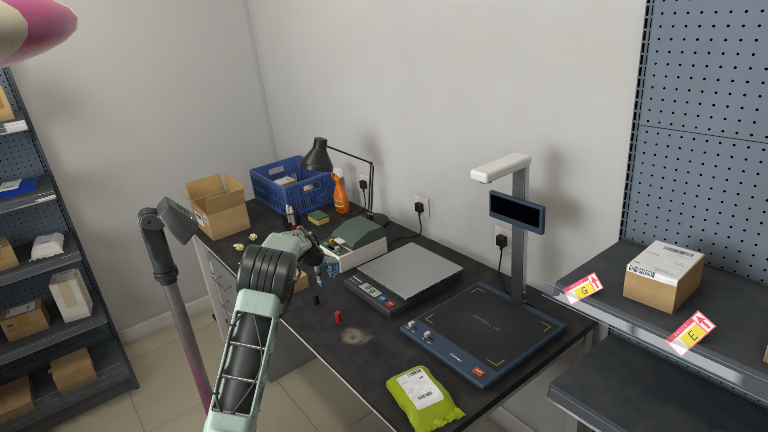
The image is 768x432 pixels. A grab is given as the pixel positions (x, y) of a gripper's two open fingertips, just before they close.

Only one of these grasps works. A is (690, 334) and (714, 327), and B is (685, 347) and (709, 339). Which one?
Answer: A

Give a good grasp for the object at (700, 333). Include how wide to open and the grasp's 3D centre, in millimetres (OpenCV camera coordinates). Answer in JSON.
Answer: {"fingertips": [[677, 321], [721, 336]], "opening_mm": 70, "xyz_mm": [567, 203, 884]}

